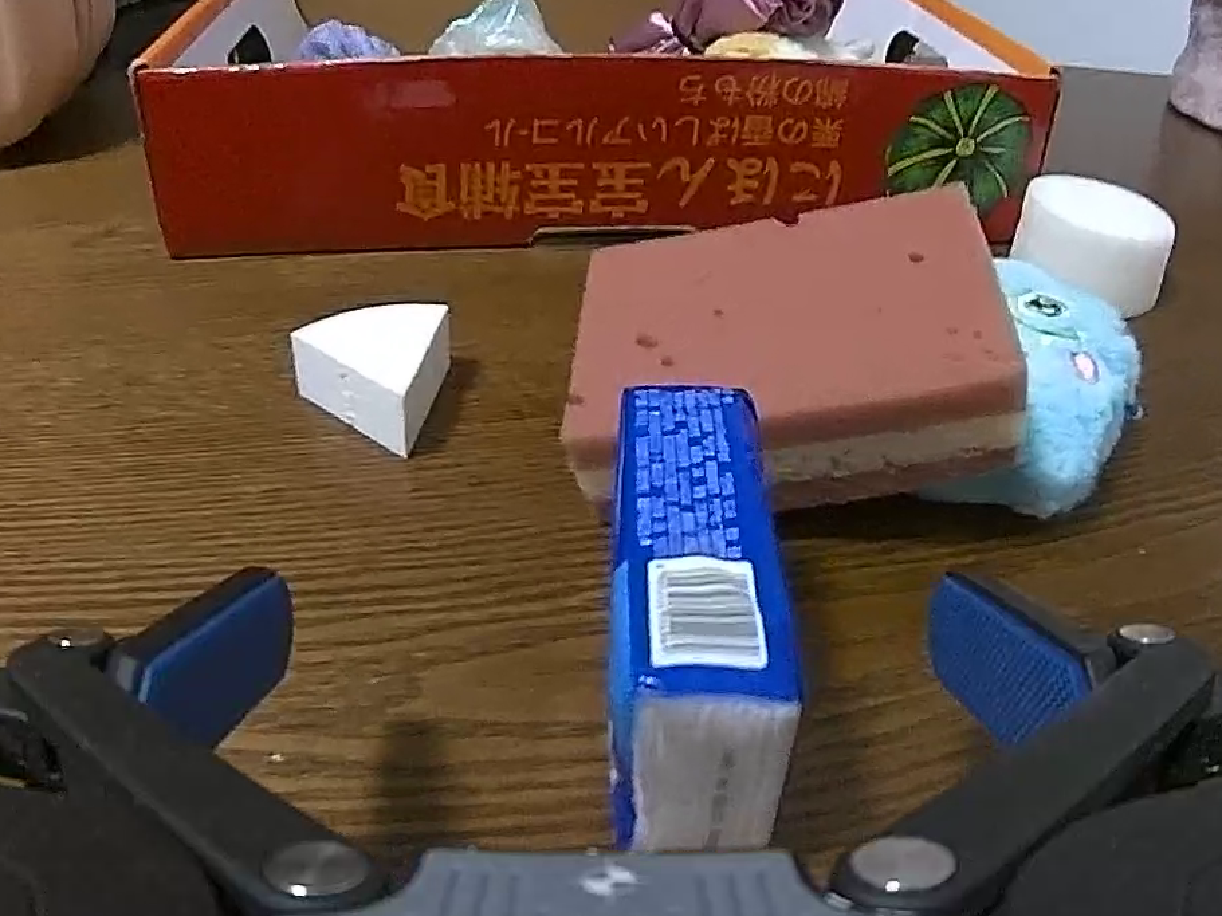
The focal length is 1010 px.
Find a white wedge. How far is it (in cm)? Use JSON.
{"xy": [370, 364], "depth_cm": 24.6}
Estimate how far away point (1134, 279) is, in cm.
31.8
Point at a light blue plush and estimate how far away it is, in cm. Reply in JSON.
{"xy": [1075, 373], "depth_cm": 23.0}
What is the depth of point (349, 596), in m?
0.205
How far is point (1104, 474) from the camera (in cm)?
25.1
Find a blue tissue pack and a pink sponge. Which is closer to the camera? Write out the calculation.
Blue tissue pack: at (700, 616), depth ≈ 13.6 cm
Pink sponge: at (790, 331), depth ≈ 21.5 cm
Depths: 13.6 < 21.5
Answer: blue tissue pack
